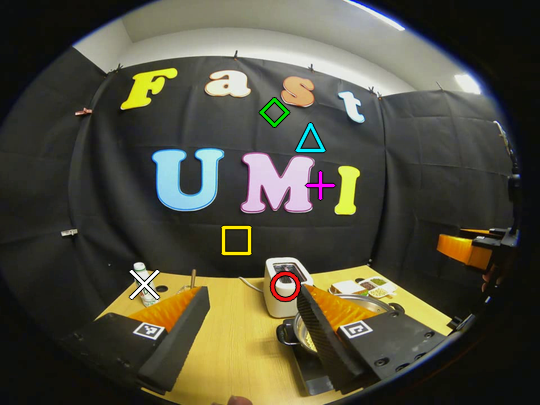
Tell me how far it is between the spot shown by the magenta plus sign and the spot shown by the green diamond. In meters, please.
~0.493 m.
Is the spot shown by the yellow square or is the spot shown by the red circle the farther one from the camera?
The spot shown by the yellow square.
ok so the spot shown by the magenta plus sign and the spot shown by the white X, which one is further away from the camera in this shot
The spot shown by the magenta plus sign.
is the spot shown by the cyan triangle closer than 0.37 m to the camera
No.
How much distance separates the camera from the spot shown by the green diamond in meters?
~0.833 m.
